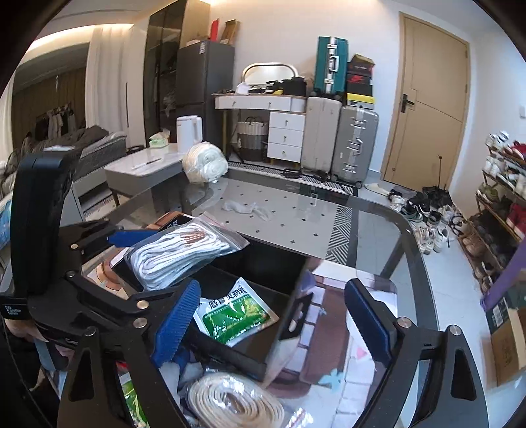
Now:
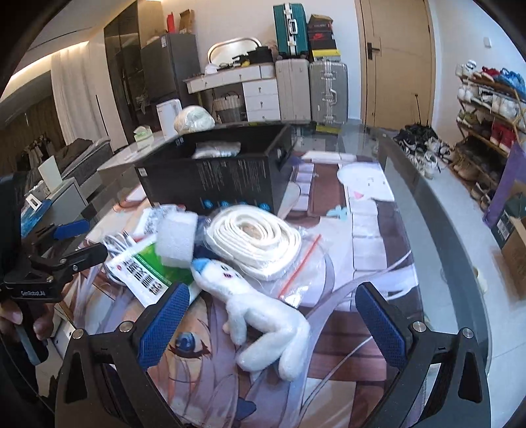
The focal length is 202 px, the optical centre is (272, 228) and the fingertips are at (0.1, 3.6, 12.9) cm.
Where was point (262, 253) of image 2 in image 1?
out of view
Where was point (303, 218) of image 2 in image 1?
[293, 383]
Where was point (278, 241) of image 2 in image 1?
[261, 420]
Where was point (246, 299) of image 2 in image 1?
out of view
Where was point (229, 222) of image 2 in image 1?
[214, 393]
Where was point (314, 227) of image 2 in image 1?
[301, 397]
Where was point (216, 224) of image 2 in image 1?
[200, 389]
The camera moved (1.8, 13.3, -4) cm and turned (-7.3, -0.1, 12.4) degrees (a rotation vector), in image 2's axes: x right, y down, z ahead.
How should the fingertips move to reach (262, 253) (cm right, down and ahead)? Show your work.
In image 1: out of view, so can't triangulate
Depth by eye ~ 15.9 cm
Right of the camera = (x - centre x) * depth / focal length = (262 - 272) * 15.9 / 202 = -0.8 cm
Down from the camera = (y - centre y) * depth / focal length = (253 - 228) * 15.9 / 202 = 2.0 cm
From the fingertips = (right, down, depth) - fingertips = (-0.8, 2.0, 15.9) - (0.1, 3.6, 12.9) = (-0.9, -1.6, 3.0) cm
Between the fingers? no
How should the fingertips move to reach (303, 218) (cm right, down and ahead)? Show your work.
In image 1: (293, 383)
Lens distortion: too large to triangulate
Depth by eye ~ 21.1 cm
Right of the camera = (x - centre x) * depth / focal length = (303 - 272) * 21.1 / 202 = 3.2 cm
Down from the camera = (y - centre y) * depth / focal length = (218 - 228) * 21.1 / 202 = -1.0 cm
From the fingertips = (right, down, depth) - fingertips = (3.2, -1.0, 21.1) - (0.1, 3.6, 12.9) = (3.1, -4.6, 8.2) cm
Between the fingers? no
